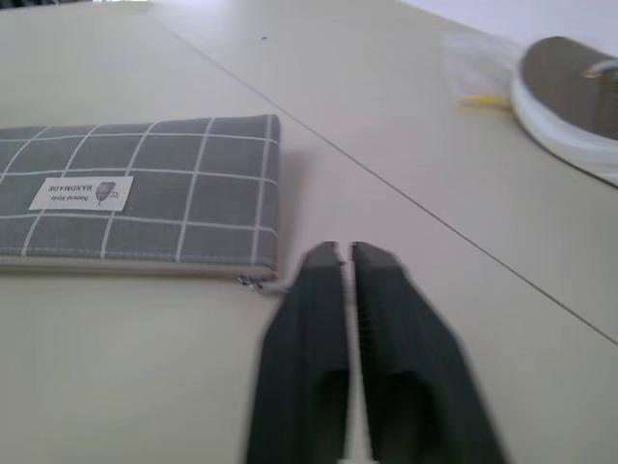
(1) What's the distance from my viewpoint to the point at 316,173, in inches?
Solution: 10.5 in.
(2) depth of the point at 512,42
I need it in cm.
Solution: 42.0 cm.
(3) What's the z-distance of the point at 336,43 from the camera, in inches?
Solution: 18.0 in.
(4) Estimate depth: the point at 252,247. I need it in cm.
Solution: 20.0 cm.
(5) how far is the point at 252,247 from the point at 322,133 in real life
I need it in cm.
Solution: 14.3 cm.
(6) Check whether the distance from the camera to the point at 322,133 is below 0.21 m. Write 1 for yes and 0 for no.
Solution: 0
